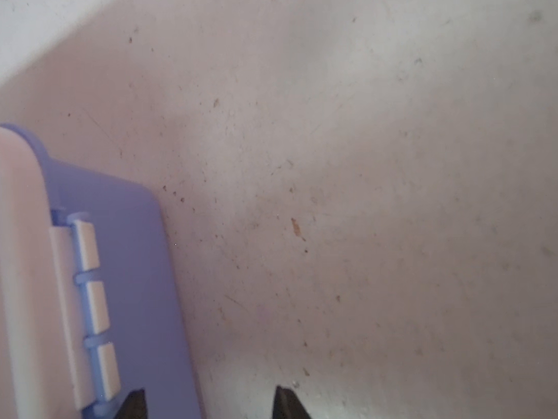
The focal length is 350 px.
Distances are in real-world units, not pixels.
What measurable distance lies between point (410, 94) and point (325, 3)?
0.151ft

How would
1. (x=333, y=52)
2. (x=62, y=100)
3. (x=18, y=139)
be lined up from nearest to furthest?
1. (x=18, y=139)
2. (x=333, y=52)
3. (x=62, y=100)

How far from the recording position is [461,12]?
0.415 ft

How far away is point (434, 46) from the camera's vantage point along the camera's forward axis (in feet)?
0.420

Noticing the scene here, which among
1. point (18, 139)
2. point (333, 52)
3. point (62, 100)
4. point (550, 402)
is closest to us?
point (18, 139)

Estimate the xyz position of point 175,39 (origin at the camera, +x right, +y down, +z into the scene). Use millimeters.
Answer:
(-50, -76, 157)

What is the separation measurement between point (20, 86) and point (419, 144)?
22.3 centimetres

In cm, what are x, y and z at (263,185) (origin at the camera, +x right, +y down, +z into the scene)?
(-0.7, -0.9, 14.2)

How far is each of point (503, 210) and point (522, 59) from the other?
1.68 inches

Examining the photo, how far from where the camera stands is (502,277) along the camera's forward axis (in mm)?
120

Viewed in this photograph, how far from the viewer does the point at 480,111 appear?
0.124 metres

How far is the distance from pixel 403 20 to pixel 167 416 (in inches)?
6.14

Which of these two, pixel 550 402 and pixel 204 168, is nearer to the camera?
pixel 550 402

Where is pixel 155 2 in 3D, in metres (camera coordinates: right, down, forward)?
(-0.061, -0.096, 0.161)

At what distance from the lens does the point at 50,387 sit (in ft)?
0.247

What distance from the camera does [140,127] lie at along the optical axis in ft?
0.526

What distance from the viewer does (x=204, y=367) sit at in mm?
145

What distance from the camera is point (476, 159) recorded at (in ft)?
0.405

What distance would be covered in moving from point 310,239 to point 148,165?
0.083m

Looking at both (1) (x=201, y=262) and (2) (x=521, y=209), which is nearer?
(2) (x=521, y=209)

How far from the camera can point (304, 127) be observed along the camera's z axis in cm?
13.8

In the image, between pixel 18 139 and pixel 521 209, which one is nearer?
pixel 18 139

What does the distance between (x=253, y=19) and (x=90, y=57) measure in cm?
9.5
